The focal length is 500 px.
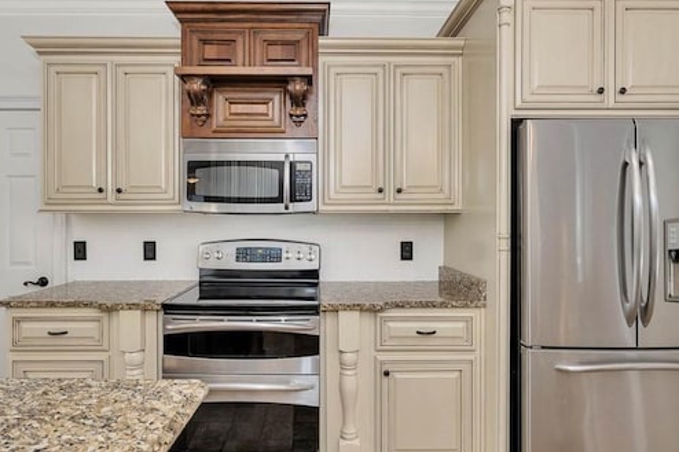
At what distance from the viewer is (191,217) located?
9.62ft

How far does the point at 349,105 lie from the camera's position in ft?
8.51

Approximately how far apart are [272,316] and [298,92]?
1125 millimetres

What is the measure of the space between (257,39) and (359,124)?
2.28 feet

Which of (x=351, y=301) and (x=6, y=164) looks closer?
(x=351, y=301)

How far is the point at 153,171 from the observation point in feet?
8.53

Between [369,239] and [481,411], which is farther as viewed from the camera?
[369,239]

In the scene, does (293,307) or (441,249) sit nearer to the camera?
(293,307)

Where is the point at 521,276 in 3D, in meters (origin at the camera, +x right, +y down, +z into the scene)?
(0.76, 0.21, 2.09)

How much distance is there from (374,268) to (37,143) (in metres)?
2.18

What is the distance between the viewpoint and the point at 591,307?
2.02 m

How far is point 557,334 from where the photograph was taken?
6.66 feet

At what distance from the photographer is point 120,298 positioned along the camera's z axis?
2.31m

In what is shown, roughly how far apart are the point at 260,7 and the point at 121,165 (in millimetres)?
1086

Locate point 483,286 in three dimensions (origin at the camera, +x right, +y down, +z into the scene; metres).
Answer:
(0.66, 0.28, 2.28)

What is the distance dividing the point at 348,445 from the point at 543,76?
6.04 feet

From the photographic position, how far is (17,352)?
223 centimetres

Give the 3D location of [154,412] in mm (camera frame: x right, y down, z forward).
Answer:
(-314, 318, 824)

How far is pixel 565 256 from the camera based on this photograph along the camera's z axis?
79.8 inches

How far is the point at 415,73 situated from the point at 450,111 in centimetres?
26

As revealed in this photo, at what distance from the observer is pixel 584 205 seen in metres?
2.03
